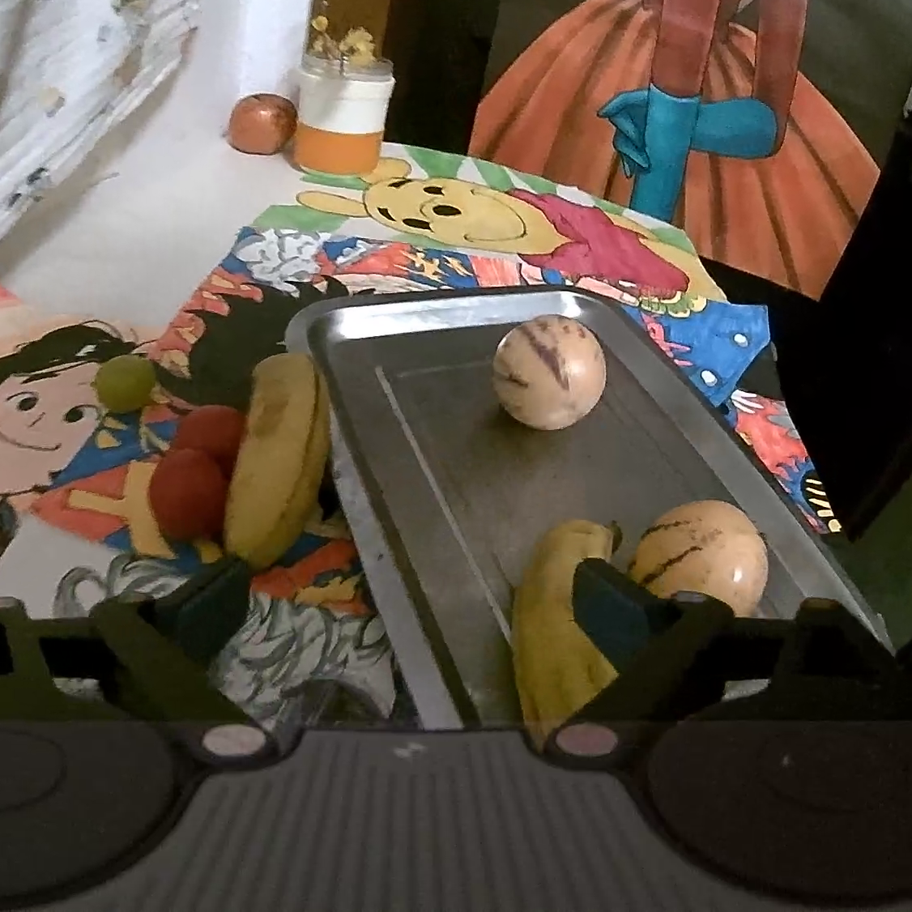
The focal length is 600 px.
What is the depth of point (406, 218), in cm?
45.6
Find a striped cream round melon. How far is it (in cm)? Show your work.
Position in the image: (549, 372)
Opposite edges: (492, 373), (607, 373)
Apparent size = 607 - 492 = 115 px
Physical size ≈ 5.1 cm
Distance = focal length * physical size / apparent size = 600 * 5.1 / 115 = 26.6 cm
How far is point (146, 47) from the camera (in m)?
0.322
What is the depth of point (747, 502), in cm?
25.7
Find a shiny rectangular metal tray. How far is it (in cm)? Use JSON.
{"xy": [406, 443], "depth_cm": 26.4}
